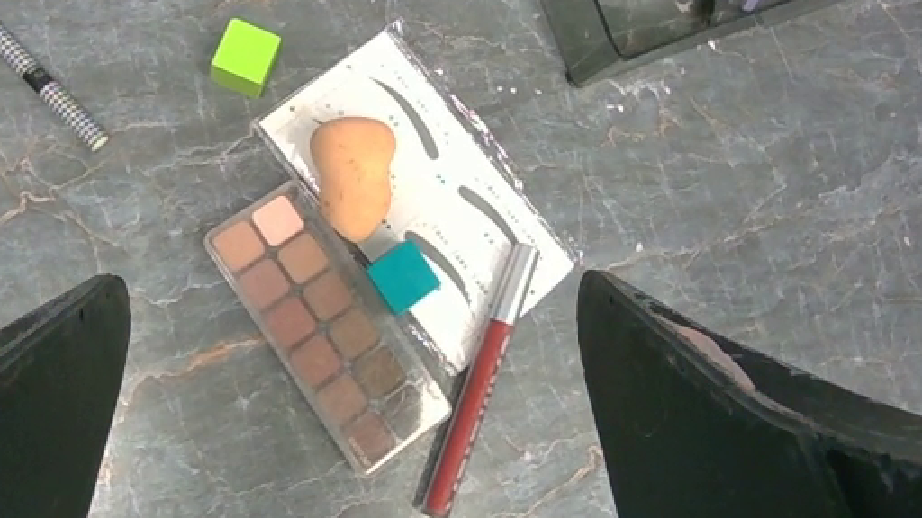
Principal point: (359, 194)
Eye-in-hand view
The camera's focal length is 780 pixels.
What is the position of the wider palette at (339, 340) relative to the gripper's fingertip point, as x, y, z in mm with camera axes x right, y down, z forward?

(-7, 48, 204)

